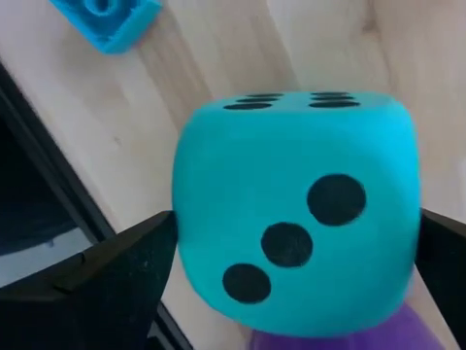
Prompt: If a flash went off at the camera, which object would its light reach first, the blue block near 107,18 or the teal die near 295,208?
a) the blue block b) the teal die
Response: b)

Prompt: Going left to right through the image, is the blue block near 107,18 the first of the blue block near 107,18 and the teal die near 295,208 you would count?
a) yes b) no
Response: a)

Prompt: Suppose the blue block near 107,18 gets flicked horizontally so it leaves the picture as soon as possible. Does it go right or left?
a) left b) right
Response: a)

